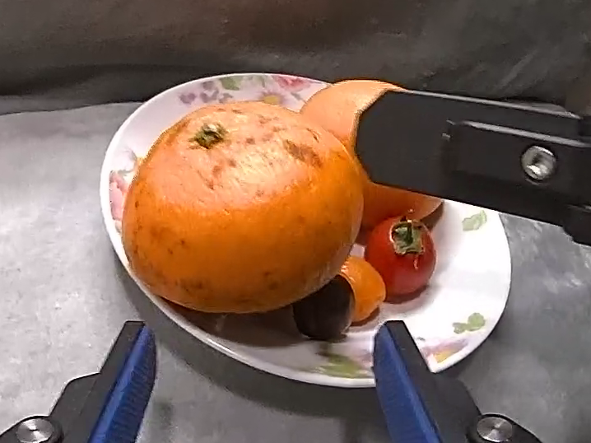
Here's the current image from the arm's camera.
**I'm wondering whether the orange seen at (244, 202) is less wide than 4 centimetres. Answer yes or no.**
no

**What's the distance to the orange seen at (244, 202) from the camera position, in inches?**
5.0 inches or so.

